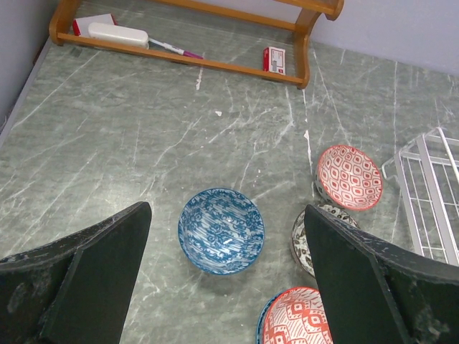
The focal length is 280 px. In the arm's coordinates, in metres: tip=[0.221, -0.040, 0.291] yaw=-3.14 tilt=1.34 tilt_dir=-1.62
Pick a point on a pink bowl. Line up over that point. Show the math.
Pink bowl: at (349, 177)
Spot straight below the gripper: (185, 273)
Offset right in the image ≈ 0.264 m
Offset up in the image ≈ 0.163 m
Image right, in the arm's axes = (cos(yaw), sin(yaw)) = (cos(-3.14), sin(-3.14)) = (-1.000, -0.002)
Image up, in the arm's axes = (-sin(yaw), cos(yaw)) = (0.002, -1.000)
Move = offset right · image right + offset up · image up = 0.264 · (-1.000, -0.002) + 0.163 · (0.002, -1.000) = (-0.264, -0.164) m
Goal = tip + move = (0.221, -0.040) + (-0.264, -0.164) = (-0.043, -0.204) m
Distance to move = √((-0.264)² + (-0.164)²) = 0.311 m
Lined up before the move (within 0.02 m)? 0.311 ≥ 0.02, so no
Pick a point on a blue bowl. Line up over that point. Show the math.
Blue bowl: at (221, 231)
Spot straight below the gripper: (185, 273)
Offset right in the image ≈ 0.047 m
Offset up in the image ≈ 0.063 m
Image right, in the arm's axes = (cos(yaw), sin(yaw)) = (cos(-3.14), sin(-3.14)) = (-1.000, -0.002)
Image up, in the arm's axes = (-sin(yaw), cos(yaw)) = (0.002, -1.000)
Move = offset right · image right + offset up · image up = 0.047 · (-1.000, -0.002) + 0.063 · (0.002, -1.000) = (-0.047, -0.063) m
Goal = tip + move = (0.221, -0.040) + (-0.047, -0.063) = (0.174, -0.103) m
Distance to move = √((-0.047)² + (-0.063)²) = 0.079 m
Lined up before the move (within 0.02 m)? 0.079 ≥ 0.02, so no
